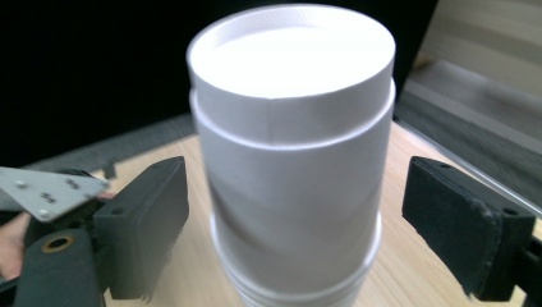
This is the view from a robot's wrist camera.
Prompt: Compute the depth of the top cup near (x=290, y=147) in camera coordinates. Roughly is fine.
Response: 8 cm

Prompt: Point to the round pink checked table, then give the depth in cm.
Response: no round pink checked table visible

